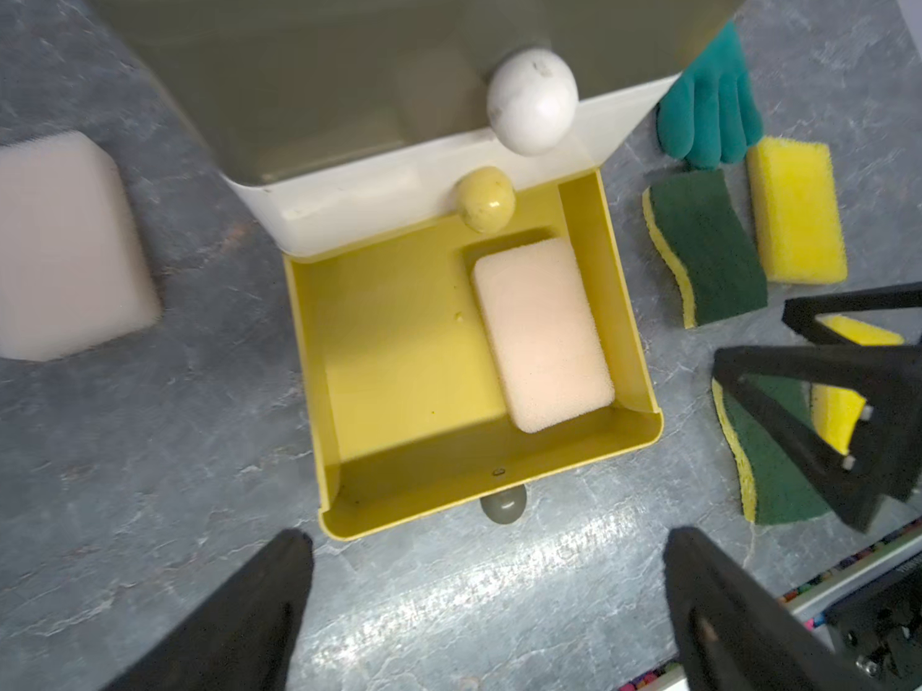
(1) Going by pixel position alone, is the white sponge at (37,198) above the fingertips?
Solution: Yes.
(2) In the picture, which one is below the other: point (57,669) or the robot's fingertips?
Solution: Point (57,669) appears below the robot's fingertips in the picture.
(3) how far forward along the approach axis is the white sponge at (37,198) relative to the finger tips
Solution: 17.2 centimeters from the fingertips.
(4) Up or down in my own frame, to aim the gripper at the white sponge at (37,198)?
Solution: Go up.
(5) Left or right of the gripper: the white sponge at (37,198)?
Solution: I'm going with left.
